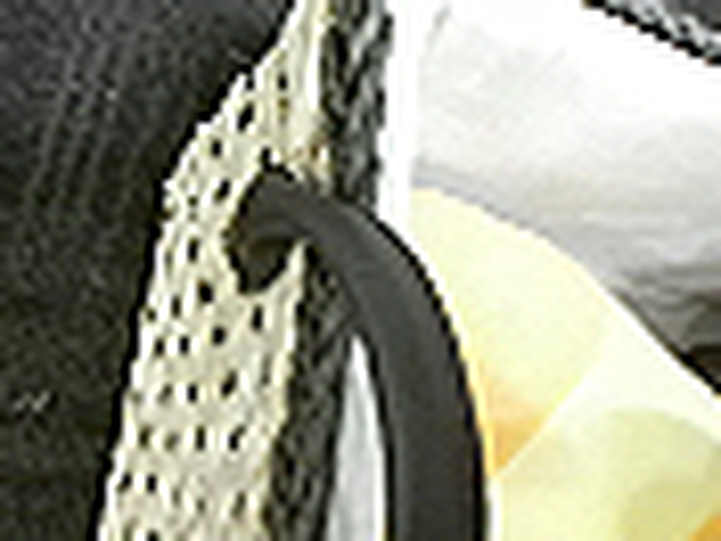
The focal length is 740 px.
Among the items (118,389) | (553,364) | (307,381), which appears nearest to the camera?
(307,381)

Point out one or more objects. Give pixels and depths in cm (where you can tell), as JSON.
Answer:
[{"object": "basket", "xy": [217, 422], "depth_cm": 19.4}, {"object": "dark handle", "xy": [397, 381]}]

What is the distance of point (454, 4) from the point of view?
0.190 metres

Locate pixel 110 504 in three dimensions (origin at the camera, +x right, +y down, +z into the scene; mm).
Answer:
(-87, 83, 270)

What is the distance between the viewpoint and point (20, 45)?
298mm

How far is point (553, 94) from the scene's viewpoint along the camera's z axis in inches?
8.82

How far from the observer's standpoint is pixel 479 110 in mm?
236

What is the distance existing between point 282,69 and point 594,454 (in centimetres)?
13.4

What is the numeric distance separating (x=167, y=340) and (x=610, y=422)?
145mm

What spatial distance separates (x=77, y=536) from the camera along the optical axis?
0.273 m

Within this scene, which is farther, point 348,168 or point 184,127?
point 184,127

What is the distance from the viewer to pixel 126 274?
29.8 cm

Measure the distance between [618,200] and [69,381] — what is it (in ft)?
0.716

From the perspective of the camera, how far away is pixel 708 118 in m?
0.225

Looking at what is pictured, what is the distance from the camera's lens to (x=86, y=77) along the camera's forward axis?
306mm

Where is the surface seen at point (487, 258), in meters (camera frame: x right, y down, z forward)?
(0.041, -0.004, 0.234)

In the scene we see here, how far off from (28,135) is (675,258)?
27.4 centimetres

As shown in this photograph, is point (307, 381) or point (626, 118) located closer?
point (307, 381)
